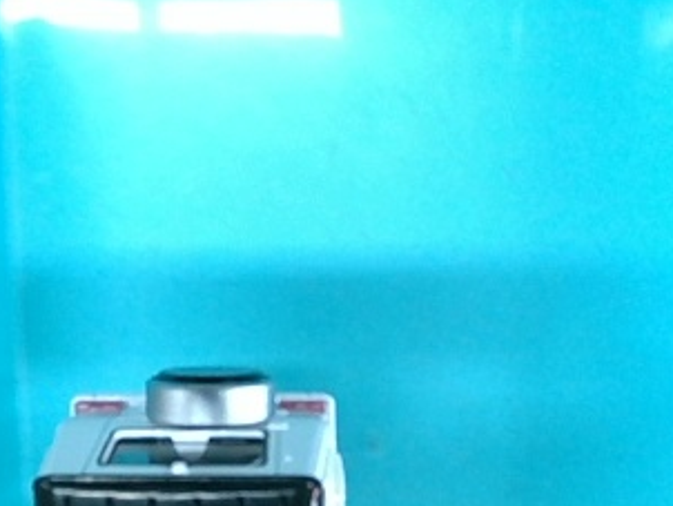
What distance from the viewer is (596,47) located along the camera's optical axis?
0.864 ft

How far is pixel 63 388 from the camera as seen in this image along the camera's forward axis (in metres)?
0.253

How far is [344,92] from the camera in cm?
25.6

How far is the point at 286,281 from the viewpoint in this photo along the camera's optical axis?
260mm

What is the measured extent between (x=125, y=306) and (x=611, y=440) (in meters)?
0.159

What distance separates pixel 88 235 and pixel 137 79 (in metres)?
0.047

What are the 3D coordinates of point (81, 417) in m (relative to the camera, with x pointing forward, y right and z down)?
(0.148, -0.045, 0.029)

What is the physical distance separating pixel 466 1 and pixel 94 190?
11.9cm

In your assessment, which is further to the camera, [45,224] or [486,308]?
[486,308]

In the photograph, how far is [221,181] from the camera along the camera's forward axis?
0.833ft

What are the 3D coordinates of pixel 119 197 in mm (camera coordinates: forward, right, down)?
(250, -63, -16)

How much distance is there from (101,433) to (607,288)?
181 millimetres

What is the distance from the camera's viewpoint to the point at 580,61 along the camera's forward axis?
0.264 meters

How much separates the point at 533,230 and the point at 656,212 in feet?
0.124

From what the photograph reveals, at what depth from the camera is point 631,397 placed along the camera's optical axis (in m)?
0.278

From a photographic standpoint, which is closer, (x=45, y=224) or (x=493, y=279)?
(x=45, y=224)

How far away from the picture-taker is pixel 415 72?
0.846 feet

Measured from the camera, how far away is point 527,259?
0.882 feet

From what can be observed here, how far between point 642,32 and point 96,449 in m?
0.204

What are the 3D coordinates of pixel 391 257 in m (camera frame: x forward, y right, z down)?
(0.264, 0.016, 0.002)

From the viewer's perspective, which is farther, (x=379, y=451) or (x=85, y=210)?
(x=379, y=451)
